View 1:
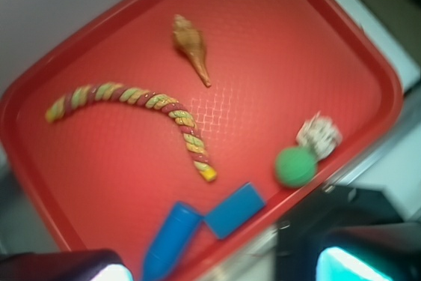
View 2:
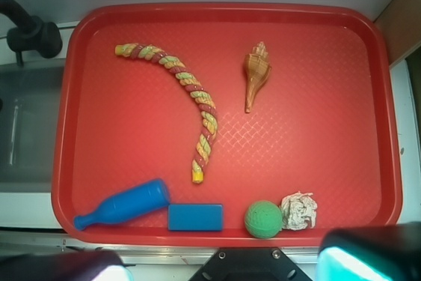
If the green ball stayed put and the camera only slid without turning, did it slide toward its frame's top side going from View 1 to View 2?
yes

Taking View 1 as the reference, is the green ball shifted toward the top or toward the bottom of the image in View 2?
toward the bottom

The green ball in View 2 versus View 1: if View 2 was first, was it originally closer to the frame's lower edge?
yes

